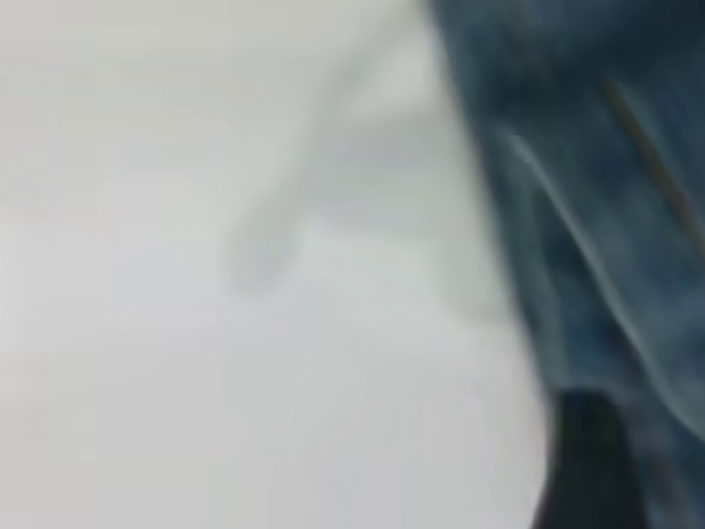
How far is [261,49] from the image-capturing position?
0.882ft

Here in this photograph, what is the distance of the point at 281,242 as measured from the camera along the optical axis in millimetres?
282

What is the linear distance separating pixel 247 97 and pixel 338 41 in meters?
0.030

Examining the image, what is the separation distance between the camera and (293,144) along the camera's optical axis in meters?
0.273

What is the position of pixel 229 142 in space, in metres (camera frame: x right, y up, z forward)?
(-0.033, 0.033, 0.279)

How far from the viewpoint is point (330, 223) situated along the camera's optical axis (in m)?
0.276

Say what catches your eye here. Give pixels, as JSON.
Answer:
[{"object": "hem", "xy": [677, 266]}]

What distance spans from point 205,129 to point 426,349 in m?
0.083

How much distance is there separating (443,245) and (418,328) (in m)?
0.024

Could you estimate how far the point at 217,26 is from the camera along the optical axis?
27.1 cm

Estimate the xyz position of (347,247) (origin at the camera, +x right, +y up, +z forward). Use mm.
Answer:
(-1, 5, 277)

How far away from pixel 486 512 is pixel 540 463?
0.070 ft

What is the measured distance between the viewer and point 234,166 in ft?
0.919

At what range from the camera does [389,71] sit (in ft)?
0.854

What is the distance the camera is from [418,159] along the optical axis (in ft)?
0.867
